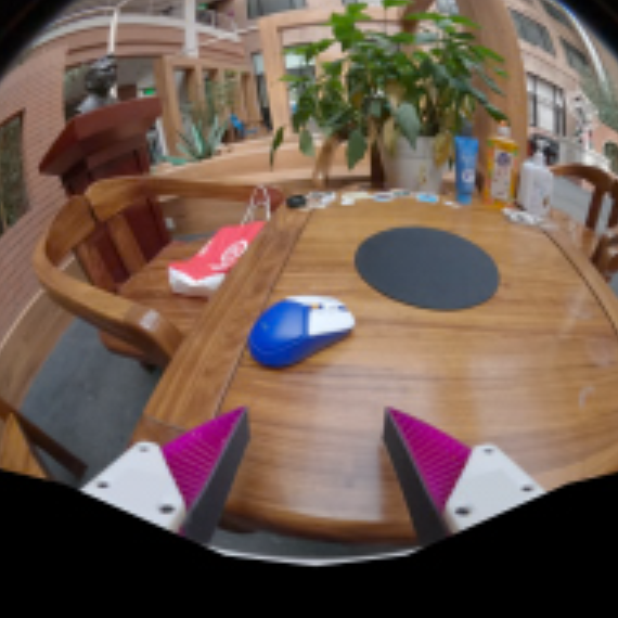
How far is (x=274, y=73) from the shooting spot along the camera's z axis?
315.9 centimetres

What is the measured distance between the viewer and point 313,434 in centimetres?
21.1

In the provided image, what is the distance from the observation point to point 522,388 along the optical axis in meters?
0.20

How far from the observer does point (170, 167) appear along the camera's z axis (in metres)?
2.60

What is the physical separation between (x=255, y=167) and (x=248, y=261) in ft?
6.23

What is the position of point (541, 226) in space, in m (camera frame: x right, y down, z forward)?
(0.504, -0.181, 0.439)

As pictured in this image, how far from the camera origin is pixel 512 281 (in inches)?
12.68

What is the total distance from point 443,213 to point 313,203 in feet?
0.91

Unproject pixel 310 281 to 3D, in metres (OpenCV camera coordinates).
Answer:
(0.002, -0.036, 0.370)

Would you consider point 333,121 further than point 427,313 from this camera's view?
Yes

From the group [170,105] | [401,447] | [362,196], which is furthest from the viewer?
[170,105]

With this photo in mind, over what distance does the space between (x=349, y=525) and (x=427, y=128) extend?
113.3 cm

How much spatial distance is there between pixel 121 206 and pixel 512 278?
108.0 cm

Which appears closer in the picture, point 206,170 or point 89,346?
point 89,346

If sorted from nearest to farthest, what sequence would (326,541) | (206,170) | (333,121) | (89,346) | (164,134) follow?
(326,541)
(333,121)
(89,346)
(206,170)
(164,134)

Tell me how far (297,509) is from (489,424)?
166 mm

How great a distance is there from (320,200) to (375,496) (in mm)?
578

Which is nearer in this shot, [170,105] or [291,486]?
[291,486]

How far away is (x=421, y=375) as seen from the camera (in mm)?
239

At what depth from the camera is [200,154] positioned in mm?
2461

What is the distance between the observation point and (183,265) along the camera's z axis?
2.252 ft

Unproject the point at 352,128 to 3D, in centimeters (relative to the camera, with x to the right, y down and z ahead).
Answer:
(17.0, -71.4, 95.3)

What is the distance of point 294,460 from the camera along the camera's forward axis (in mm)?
195
